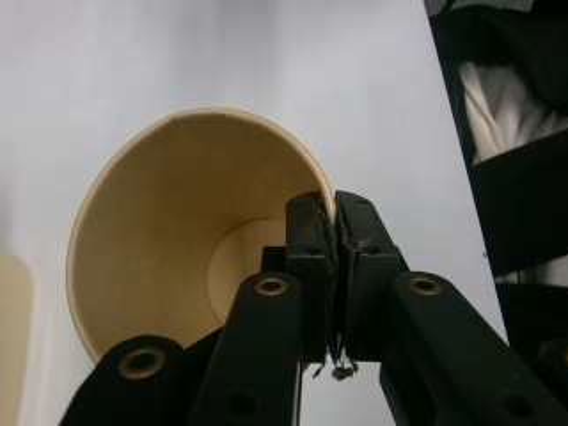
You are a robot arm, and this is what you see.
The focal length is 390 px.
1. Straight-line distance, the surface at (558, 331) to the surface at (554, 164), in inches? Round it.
4 inches.
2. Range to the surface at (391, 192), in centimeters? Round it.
23 centimeters.
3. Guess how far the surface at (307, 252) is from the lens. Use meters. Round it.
0.08 meters.
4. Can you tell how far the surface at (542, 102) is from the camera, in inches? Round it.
10 inches.
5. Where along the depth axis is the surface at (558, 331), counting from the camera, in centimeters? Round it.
21 centimeters.
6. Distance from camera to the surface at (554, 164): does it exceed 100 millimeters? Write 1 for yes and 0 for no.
1
